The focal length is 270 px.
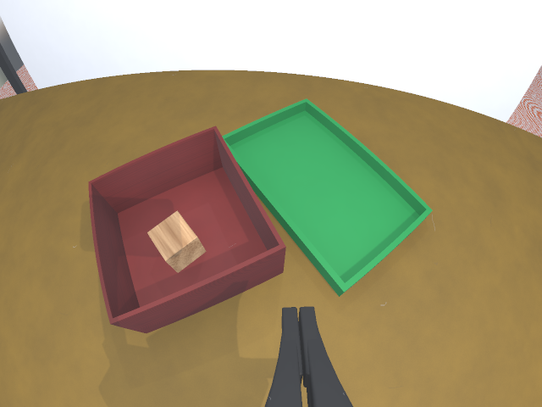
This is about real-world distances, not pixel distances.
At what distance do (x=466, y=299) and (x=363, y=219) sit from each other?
0.426 ft

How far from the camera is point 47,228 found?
23.5 centimetres

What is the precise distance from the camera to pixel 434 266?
0.694 feet

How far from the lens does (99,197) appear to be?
8.11 inches

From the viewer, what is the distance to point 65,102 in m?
0.37

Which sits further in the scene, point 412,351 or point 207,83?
point 207,83

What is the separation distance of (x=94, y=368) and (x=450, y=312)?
315 millimetres

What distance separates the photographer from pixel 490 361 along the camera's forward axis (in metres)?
0.16

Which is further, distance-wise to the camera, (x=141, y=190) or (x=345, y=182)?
(x=345, y=182)

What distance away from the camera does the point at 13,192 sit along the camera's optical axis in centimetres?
26.4

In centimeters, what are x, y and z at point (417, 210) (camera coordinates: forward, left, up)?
(23.6, -14.4, -0.7)

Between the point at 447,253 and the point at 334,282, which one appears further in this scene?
the point at 447,253

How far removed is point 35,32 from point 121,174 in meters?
0.99

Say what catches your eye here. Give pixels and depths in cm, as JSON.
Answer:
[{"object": "bin", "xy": [205, 209], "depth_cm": 24.3}, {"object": "cube", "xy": [176, 242], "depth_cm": 19.2}, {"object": "tray", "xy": [326, 191], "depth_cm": 25.2}]

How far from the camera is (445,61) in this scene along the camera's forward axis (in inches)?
21.26

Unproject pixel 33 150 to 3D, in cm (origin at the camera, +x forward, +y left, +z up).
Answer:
(30.7, 38.4, 8.6)

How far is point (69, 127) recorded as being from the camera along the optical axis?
12.87 inches

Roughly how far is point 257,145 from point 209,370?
0.22 meters
